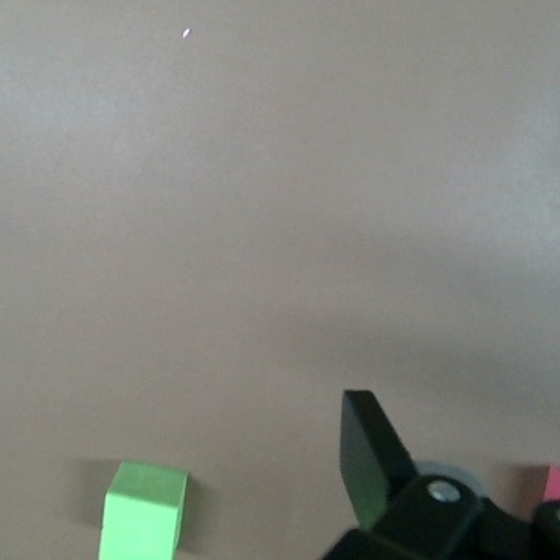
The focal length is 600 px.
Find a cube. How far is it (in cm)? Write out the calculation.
Position in the image: (145, 498)
Edge pixels: (105, 508), (180, 519)
Size in the image = sqrt((180 - 105)**2 + (519 - 508)**2) = 76 px
Physical size ~ 6.1 cm
Distance = focal length * physical size / size in the image = 600 * 6.1 / 76 = 48.2 cm
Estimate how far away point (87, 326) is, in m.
0.538
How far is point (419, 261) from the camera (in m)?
0.510
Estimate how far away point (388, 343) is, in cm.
51.5
